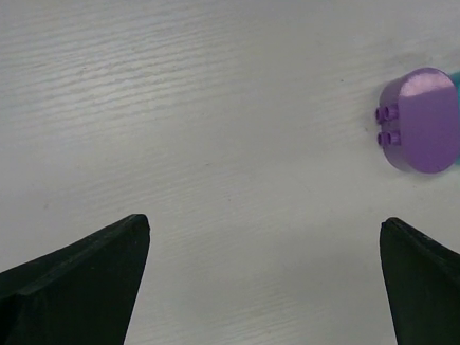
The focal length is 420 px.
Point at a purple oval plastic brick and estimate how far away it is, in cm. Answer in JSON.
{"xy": [422, 100], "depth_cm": 24.3}
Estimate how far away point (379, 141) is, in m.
0.270
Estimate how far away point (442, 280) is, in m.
0.091
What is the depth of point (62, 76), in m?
0.249
